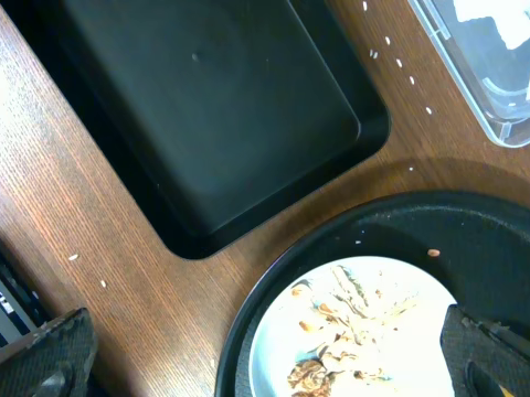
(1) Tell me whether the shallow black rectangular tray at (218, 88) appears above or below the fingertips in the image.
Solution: above
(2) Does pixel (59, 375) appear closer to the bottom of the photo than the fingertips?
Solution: yes
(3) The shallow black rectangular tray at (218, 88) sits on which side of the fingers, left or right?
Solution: left
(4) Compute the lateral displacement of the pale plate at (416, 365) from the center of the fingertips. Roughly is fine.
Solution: 13 centimetres right
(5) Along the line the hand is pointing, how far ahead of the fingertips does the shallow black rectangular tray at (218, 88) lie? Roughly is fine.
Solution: 22 centimetres
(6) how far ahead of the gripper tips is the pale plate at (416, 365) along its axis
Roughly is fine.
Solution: 15 centimetres
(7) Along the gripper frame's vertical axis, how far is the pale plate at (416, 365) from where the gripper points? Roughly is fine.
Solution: 20 centimetres down
